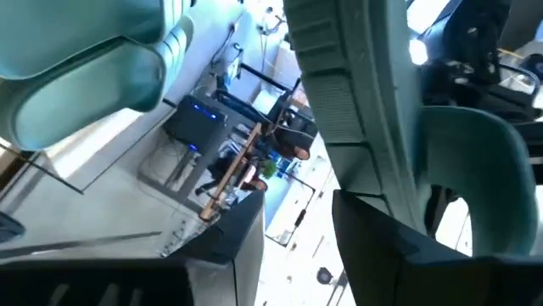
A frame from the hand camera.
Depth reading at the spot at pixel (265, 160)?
345 centimetres
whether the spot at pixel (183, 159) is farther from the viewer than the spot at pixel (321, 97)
Yep
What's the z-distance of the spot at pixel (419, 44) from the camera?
33 centimetres
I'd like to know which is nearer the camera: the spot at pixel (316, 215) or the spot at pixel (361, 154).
The spot at pixel (361, 154)
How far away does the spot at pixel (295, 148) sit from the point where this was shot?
346 centimetres
